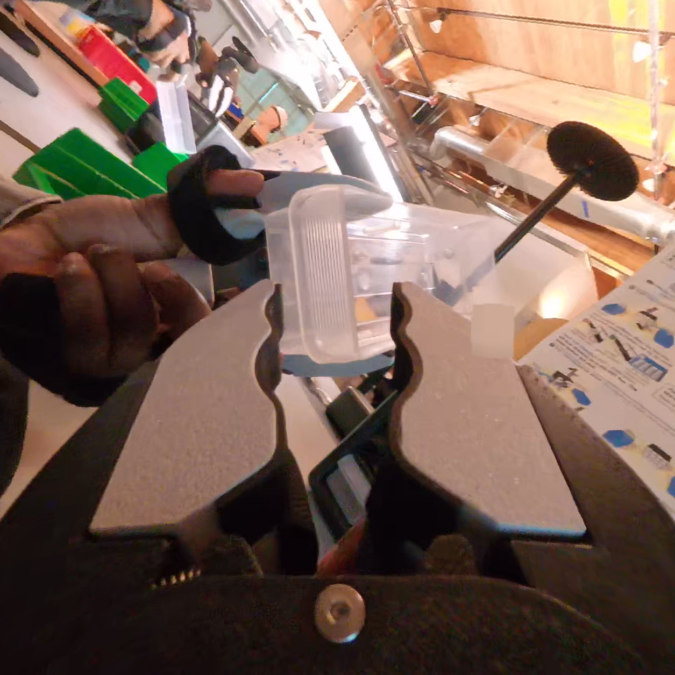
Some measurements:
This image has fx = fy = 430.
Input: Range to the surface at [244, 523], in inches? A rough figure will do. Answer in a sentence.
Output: The camera is 3 inches from the surface at [244, 523].
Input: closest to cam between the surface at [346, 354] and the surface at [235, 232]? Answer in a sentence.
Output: The surface at [346, 354] is nearer the lens.
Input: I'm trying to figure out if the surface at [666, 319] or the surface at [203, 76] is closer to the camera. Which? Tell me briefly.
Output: Should be the surface at [666, 319].
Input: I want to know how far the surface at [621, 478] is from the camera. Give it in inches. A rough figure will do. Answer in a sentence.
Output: That's 3 inches.
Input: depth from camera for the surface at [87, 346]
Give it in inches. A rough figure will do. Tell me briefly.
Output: Roughly 7 inches from the viewpoint.
